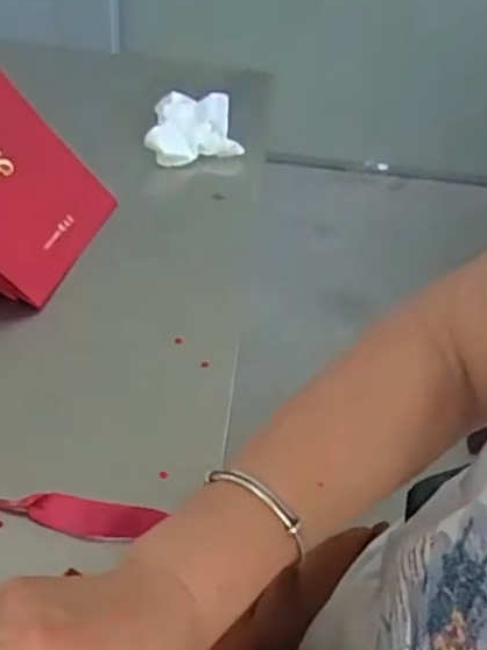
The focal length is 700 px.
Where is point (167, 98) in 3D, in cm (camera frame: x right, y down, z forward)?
(-7.4, -20.0, 68.8)

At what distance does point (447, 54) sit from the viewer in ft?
2.864

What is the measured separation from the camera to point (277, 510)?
304mm

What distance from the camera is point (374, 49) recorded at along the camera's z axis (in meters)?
0.821

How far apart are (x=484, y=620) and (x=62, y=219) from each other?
0.410 metres

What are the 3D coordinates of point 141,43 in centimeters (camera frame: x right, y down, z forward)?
(-10.1, -25.6, 71.3)

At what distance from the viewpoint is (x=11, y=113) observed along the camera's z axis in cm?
52.5

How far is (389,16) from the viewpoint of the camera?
0.778 m

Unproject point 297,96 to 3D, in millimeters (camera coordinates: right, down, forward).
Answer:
(55, -246, 856)

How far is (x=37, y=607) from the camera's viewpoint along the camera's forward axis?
0.234 meters

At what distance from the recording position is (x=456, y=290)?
0.347m

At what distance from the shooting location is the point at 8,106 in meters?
0.525

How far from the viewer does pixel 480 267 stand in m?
0.347
